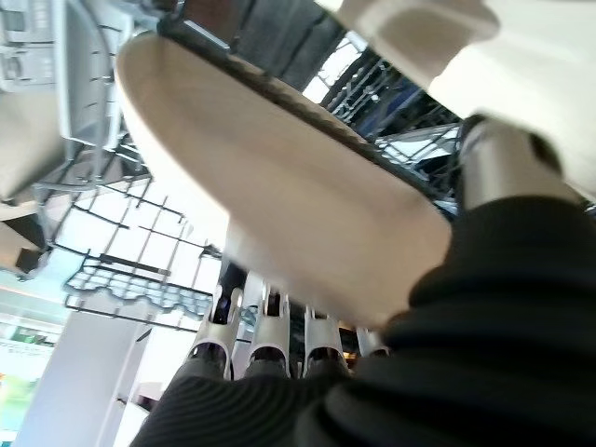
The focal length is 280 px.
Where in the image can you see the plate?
[279, 196]

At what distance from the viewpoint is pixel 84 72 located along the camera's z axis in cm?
18.8
